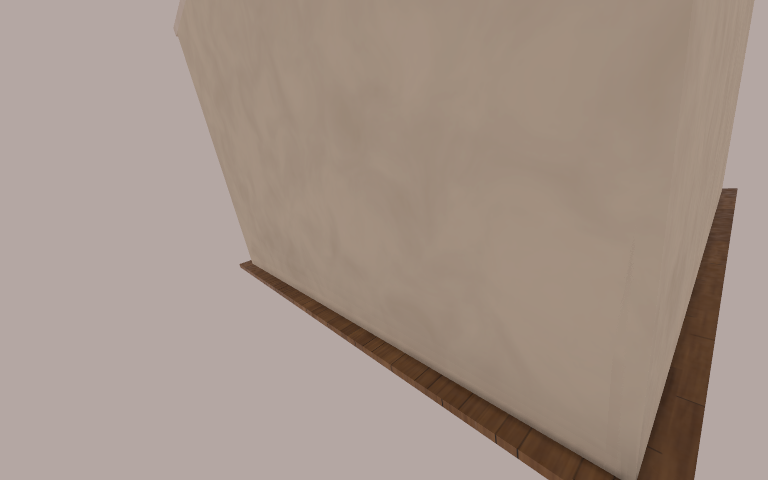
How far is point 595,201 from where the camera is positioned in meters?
0.76

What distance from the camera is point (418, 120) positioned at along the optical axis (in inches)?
43.65

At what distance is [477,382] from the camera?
1.33 m

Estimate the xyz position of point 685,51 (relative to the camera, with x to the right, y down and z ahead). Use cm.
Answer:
(59.1, -36.9, 57.2)

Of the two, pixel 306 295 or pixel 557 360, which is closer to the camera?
pixel 557 360

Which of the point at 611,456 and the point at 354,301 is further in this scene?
the point at 354,301

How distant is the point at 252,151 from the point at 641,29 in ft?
8.55

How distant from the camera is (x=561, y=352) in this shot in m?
0.97

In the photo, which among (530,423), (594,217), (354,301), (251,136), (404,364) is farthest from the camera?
(251,136)

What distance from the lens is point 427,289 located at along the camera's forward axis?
1.39 m

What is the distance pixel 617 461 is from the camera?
94.8cm

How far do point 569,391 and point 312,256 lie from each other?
5.956ft

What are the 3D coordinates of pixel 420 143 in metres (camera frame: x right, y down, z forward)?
(0.142, -0.376, 1.137)

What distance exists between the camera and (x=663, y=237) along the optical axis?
0.69 m

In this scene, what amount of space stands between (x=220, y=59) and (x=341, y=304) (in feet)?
7.41

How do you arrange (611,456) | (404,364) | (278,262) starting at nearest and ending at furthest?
(611,456) → (404,364) → (278,262)

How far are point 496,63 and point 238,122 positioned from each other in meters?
2.44

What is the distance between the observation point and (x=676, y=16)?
0.57 meters

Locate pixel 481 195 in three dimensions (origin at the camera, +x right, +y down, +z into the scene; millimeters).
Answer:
(337, -154, 1010)

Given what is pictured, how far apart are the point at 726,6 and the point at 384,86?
120.7cm

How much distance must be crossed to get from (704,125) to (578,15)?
2.445 ft

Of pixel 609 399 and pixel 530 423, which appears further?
pixel 530 423

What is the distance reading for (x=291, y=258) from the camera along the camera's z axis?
2.69 meters
